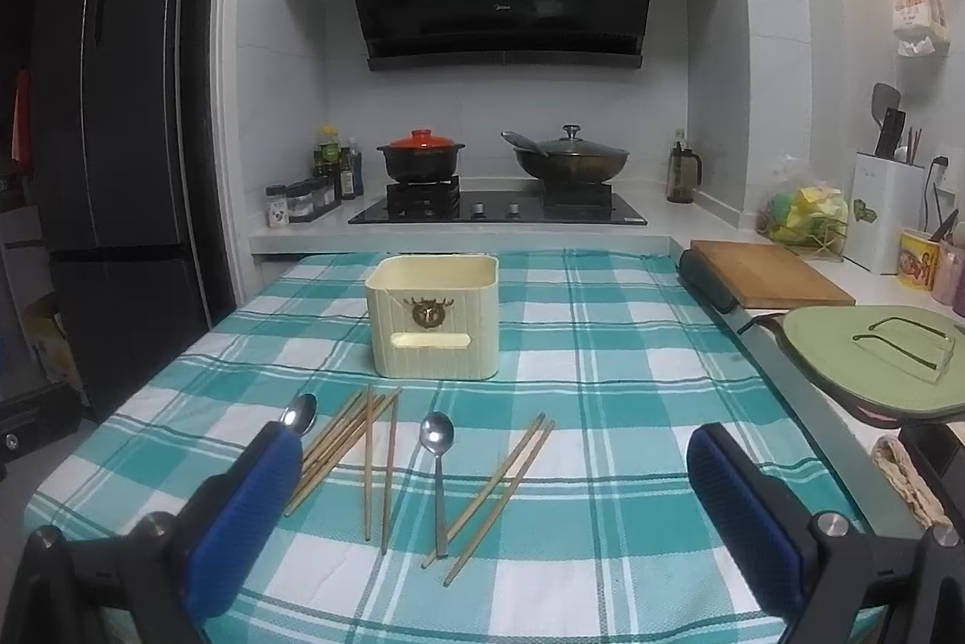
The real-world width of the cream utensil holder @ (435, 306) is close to 15.5 cm.
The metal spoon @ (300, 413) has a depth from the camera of 47.6 cm.
